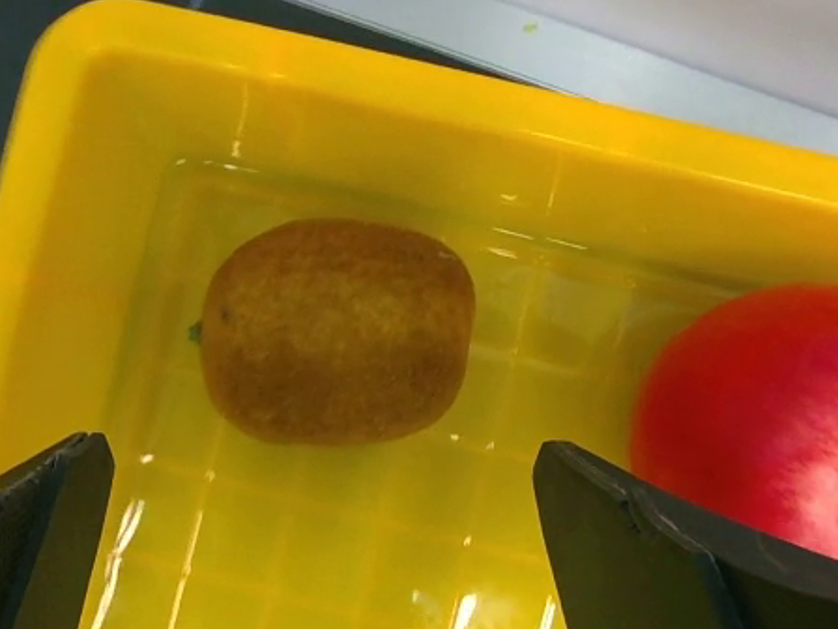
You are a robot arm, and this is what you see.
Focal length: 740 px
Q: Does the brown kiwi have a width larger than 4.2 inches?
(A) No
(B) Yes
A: A
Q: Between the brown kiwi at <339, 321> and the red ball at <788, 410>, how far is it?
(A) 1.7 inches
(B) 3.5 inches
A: B
